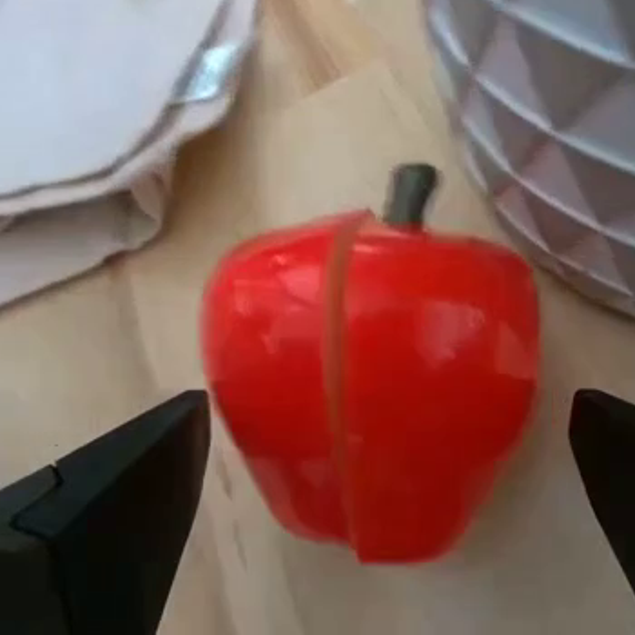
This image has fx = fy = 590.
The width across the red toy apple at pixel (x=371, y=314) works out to 5.2cm.
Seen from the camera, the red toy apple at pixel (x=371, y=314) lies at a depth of 8.1cm.
